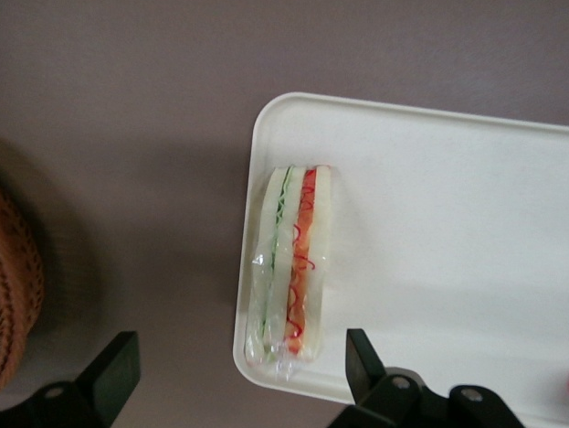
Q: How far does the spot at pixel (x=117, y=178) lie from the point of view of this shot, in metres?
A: ~0.319 metres
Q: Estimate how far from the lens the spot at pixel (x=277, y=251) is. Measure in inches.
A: ~9.9 inches
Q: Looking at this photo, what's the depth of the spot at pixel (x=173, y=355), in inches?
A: ~14.1 inches
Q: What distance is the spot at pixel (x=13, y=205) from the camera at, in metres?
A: ~0.322 metres
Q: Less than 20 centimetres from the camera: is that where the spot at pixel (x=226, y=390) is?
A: no
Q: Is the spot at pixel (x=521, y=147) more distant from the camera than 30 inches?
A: no
